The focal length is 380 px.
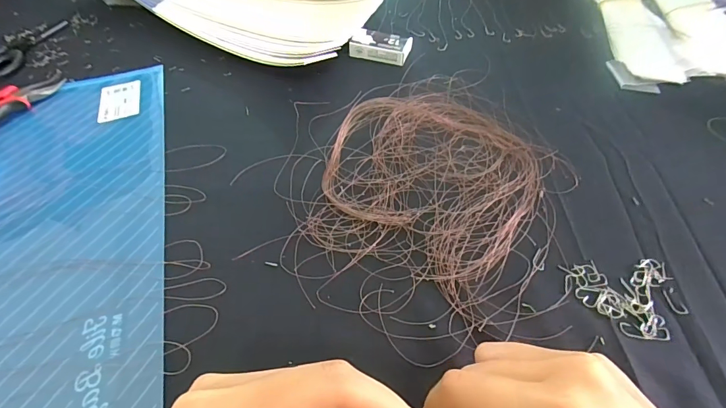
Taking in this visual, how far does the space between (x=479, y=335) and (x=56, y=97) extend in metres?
0.397

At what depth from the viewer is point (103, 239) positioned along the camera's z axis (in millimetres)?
253

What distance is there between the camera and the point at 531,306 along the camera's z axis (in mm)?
225

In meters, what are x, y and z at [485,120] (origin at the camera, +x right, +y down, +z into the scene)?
(0.105, -0.072, 0.327)

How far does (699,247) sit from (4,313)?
1.433 feet

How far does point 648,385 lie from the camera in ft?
0.657

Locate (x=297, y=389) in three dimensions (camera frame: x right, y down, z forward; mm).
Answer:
(-21, 58, 120)

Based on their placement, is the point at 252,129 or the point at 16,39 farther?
the point at 16,39

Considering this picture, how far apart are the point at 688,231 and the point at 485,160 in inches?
5.64

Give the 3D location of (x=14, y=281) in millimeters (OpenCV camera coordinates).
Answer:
(-216, 48, 236)

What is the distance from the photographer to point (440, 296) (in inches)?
9.01

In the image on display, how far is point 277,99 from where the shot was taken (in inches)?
13.43

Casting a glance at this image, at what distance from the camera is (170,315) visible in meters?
0.221

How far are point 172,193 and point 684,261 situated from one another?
35.0 cm

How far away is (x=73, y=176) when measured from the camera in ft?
0.953

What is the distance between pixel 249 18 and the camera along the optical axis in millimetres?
394

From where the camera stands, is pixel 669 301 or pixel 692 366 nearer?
pixel 692 366

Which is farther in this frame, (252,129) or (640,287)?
(252,129)

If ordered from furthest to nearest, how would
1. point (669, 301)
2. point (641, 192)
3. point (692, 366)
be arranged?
point (641, 192) → point (669, 301) → point (692, 366)

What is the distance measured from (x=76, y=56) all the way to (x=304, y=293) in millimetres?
358

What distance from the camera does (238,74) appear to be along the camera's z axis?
1.193 feet

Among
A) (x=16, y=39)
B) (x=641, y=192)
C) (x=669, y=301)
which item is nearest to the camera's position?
(x=669, y=301)

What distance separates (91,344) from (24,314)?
5.1 centimetres
